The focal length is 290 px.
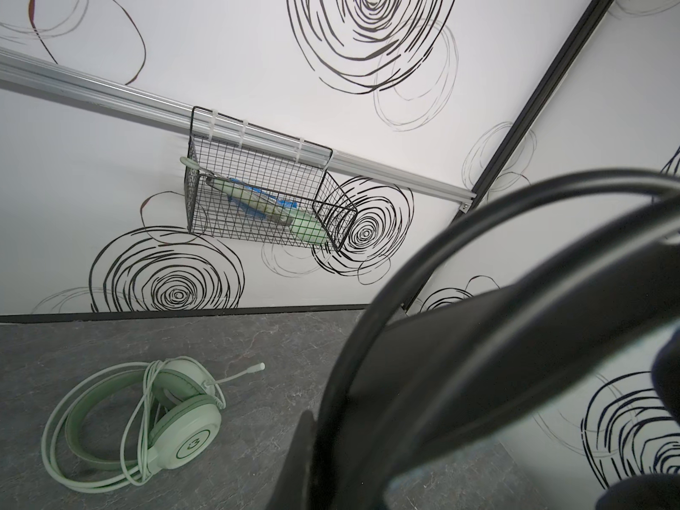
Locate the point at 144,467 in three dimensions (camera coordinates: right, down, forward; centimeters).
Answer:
(-26.8, 27.2, 37.3)

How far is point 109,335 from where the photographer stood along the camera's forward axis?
542 millimetres

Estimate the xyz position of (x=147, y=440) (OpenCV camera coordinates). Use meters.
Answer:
(-0.274, 0.246, 0.389)

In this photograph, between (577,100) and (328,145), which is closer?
(328,145)

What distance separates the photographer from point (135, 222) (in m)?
0.542

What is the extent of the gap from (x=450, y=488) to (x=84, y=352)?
0.756 metres

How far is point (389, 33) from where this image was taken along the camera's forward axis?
532mm

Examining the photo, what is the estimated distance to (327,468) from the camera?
0.229ft

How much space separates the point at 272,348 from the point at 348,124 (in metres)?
0.506

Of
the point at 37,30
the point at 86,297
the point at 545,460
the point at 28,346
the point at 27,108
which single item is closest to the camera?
the point at 37,30

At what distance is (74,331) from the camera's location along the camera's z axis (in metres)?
0.523

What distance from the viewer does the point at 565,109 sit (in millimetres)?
732

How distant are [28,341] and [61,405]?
16.9 centimetres

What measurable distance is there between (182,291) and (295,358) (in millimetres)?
310

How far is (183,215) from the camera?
0.576 metres

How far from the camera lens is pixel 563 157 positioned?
72.5cm

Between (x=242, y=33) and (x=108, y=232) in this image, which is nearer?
(x=242, y=33)

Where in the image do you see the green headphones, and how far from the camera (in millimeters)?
(188,441), 404 millimeters
